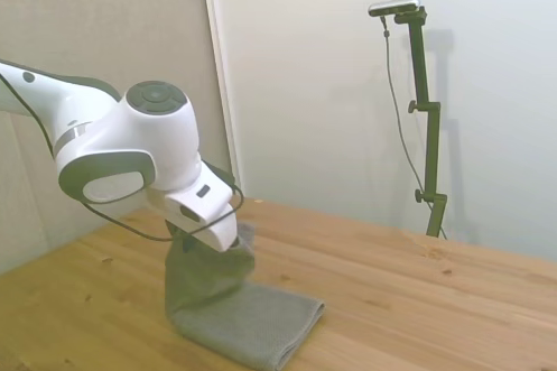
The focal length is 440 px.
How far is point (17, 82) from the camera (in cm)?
51.0
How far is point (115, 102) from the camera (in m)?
0.583
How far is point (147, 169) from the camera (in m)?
0.517
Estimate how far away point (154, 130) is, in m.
0.499
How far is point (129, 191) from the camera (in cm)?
52.3
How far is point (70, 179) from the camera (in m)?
0.492
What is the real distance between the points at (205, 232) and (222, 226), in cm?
4.1
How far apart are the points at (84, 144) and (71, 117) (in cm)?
5.6
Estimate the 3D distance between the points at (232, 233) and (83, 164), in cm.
24.2
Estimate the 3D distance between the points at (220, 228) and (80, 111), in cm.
23.8
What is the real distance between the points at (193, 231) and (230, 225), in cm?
6.9
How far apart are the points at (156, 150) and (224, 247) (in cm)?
19.4
